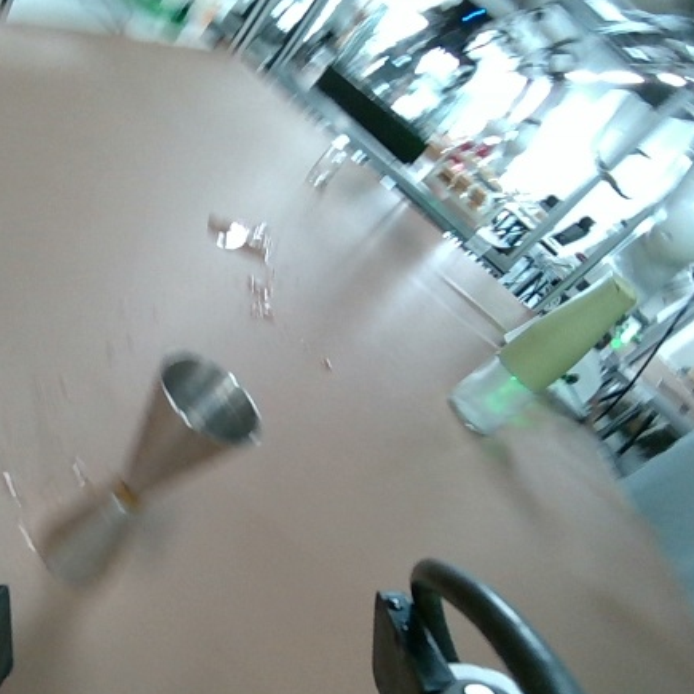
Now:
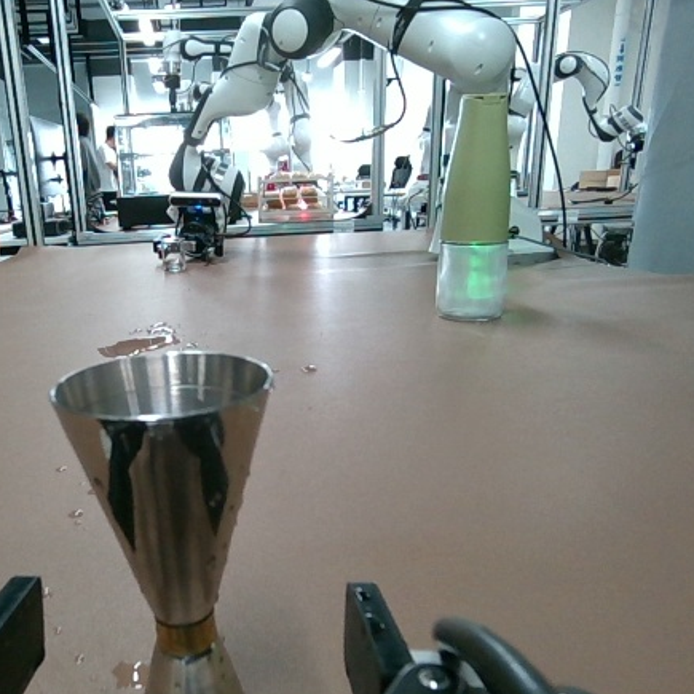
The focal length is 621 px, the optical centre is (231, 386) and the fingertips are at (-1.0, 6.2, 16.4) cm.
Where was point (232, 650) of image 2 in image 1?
[144, 515]
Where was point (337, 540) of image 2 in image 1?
[242, 500]
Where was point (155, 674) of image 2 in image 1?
[102, 494]
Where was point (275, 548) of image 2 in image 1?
[212, 478]
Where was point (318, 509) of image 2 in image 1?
[249, 473]
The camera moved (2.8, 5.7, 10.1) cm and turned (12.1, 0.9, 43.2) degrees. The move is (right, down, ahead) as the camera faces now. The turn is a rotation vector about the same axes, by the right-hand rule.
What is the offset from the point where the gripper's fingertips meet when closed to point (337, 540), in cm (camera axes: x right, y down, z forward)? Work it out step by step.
Same point in image 1: (242, 500)
Lens distortion: small
Corrected for the turn = (242, 500) rotated by (-12.1, -0.9, -43.2) degrees = (362, 592)
Parallax in y = 592 - 540 = 52 px
Pixels from centre = 592 - 386 = 206 px
Depth = (focal length · move down - pixels from centre · move ahead) / parallax = (621 · 5.7 - 206 · 10.1) / 52 = (3539.7 - 2080.6) / 52 = 1459.1 / 52 = 28.1 cm
Right of the camera = (x - centre x) · depth / focal length = (337 - 231) · 28.1 / 621 = 4.8 cm
Down from the camera = (y - centre y) · depth / focal length = (540 - 386) · 28.1 / 621 = 7.0 cm
Offset = (right, down, depth) - fingertips = (4.8, 7.0, 28.1) - (-1.0, 6.2, 16.4) = (5.8, 0.8, 11.7) cm
Between the fingers? no
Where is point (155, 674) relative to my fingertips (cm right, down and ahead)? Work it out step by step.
Same point in image 1: (102, 494)
Lens distortion: small
Corrected for the turn = (102, 494) rotated by (-12.1, -0.9, -43.2) degrees = (250, 694)
Parallax in x = 250 - 155 = 95 px
Pixels from centre = 250 - 231 = 19 px
Depth = (focal length · move right - pixels from centre · move ahead) / parallax = (621 · 2.8 - 19 · 10.1) / 95 = (1738.8 - 191.9) / 95 = 1546.9 / 95 = 16.3 cm
Right of the camera = (x - centre x) · depth / focal length = (155 - 231) · 16.3 / 621 = -2.0 cm
Down from the camera = (y - centre y) · depth / focal length = (674 - 386) · 16.3 / 621 = 7.6 cm
Offset = (right, down, depth) - fingertips = (-2.0, 7.6, 16.3) - (-1.0, 6.2, 16.4) = (-1.0, 1.4, -0.1) cm
Between the fingers? maybe
